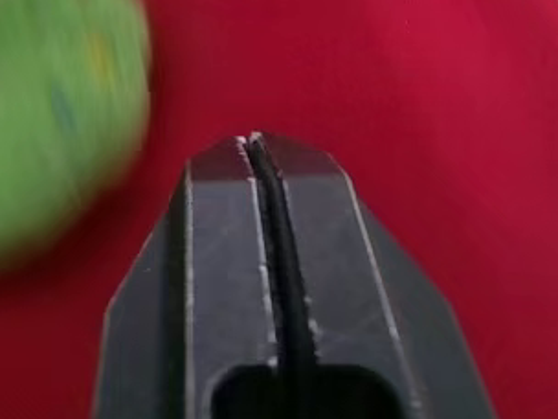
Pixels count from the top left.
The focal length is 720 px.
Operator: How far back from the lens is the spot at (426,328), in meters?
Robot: around 0.064 m
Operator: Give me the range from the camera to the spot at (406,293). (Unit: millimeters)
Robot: around 66 mm
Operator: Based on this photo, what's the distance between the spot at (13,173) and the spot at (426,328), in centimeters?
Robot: around 6.7 cm
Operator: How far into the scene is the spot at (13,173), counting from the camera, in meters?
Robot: around 0.104 m
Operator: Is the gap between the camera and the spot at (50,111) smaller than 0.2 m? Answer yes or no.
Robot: yes
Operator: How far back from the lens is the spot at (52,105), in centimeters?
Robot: around 11.1 cm
